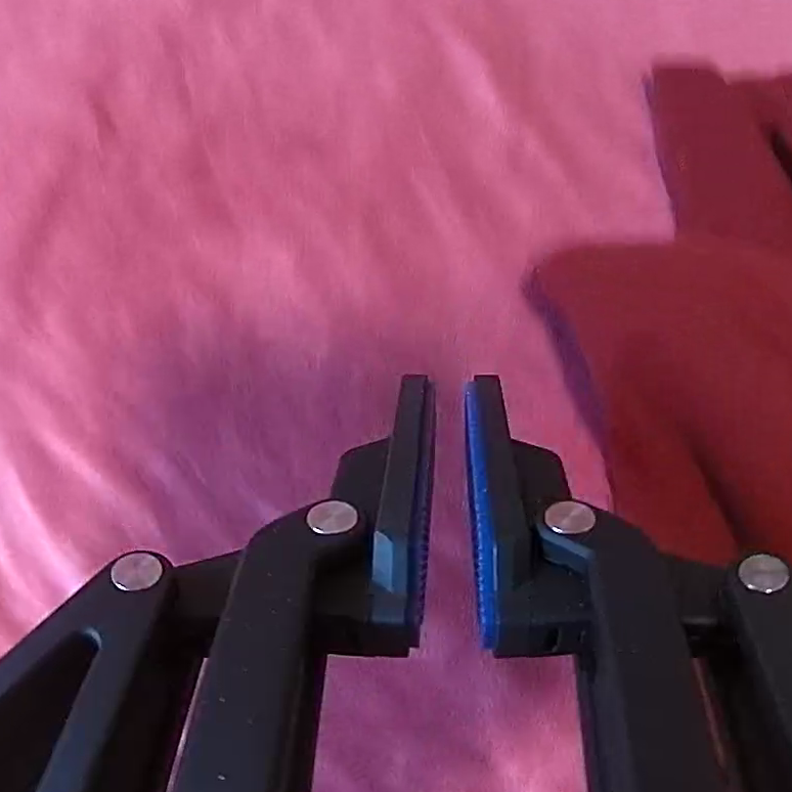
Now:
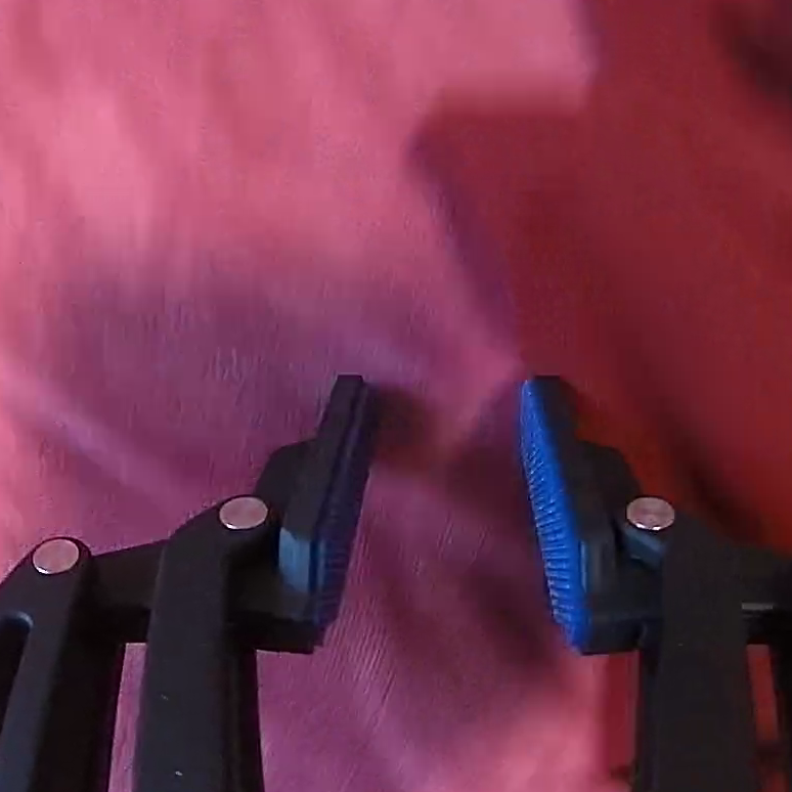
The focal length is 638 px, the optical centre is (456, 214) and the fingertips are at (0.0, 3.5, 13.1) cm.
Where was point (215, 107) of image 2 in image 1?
[373, 256]
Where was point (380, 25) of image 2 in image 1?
[498, 174]
